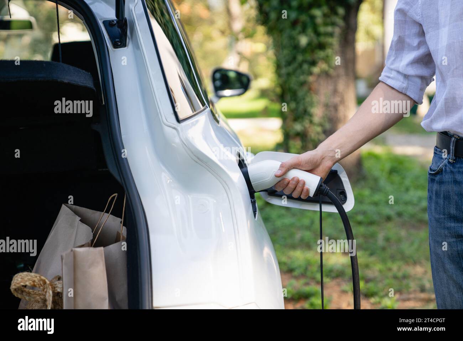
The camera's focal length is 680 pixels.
**Question:** the depth at the brown paper shopping bag seen at [87, 258]?
1: 626 cm
2: 137 cm
3: 64 cm
4: 293 cm
**Answer:** 2: 137 cm

